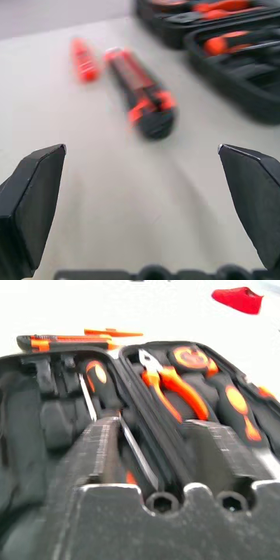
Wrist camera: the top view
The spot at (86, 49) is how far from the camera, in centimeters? Approximately 26.6 cm.
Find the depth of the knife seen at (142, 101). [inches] 7.4 in, roughly.
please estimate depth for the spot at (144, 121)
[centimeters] 17.6 cm from the camera.
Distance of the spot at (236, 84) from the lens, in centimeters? It's roughly 20.4 cm from the lens.
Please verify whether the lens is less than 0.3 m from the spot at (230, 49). Yes.
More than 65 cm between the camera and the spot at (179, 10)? No.
